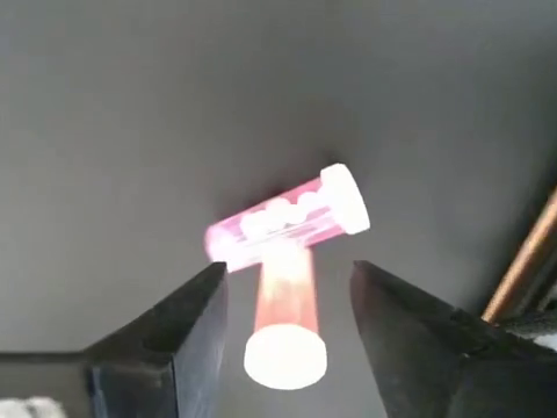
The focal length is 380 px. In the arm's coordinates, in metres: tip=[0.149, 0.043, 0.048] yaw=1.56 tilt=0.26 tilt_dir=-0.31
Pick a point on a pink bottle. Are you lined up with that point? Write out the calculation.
Pink bottle: at (316, 213)
Spot straight below the gripper: (288, 193)
Gap right in the picture ~ 0.010 m
Gap up in the picture ~ -0.004 m
Picture right, in the arm's axes = (cos(yaw), sin(yaw)) = (cos(1.56), sin(1.56)) = (0.011, 1.000)
Picture up, in the arm's axes = (-sin(yaw), cos(yaw)) = (-1.000, 0.011)
Move = gap right * picture right + gap up * picture up = 0.010 * (0.011, 1.000) + (-0.004) * (-1.000, 0.011) = (0.004, 0.010) m
New position = tip + move = (0.149, 0.043) + (0.004, 0.010) = (0.153, 0.053) m
Distance to move = sqrt(0.004**2 + 0.010**2) = 0.011 m
Lined up (within 0.02 m)? 0.011 < 0.02, so yes
